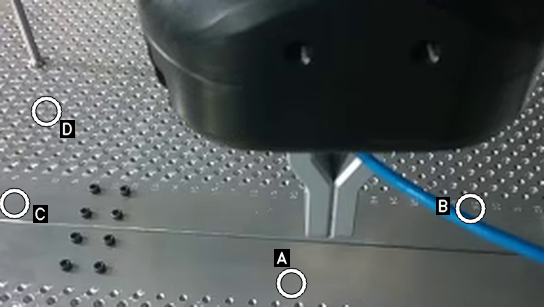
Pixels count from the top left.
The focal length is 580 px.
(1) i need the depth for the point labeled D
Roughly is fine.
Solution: The point labeled D sits 66 cm from the camera.
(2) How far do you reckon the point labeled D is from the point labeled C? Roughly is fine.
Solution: The distance separating the point labeled D and the point labeled C is roughly 13 cm.
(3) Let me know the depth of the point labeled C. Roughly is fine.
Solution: The camera is separated from the point labeled C by 57 cm.
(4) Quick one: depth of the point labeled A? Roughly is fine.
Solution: From the viewpoint of this photo, the point labeled A is 50 cm away.
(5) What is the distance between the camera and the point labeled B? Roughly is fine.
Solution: The depth of the point labeled B is 56 cm.
